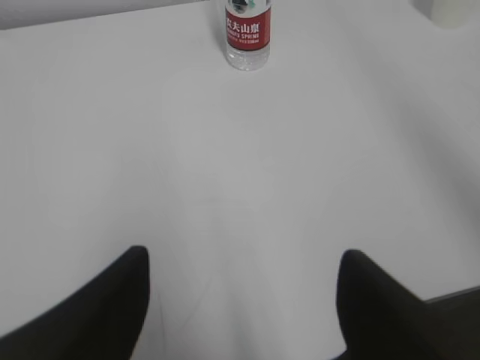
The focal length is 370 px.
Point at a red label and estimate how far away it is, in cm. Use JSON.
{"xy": [247, 33], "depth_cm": 48.3}
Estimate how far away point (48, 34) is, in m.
0.611
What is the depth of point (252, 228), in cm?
37.0
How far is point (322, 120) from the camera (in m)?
0.459
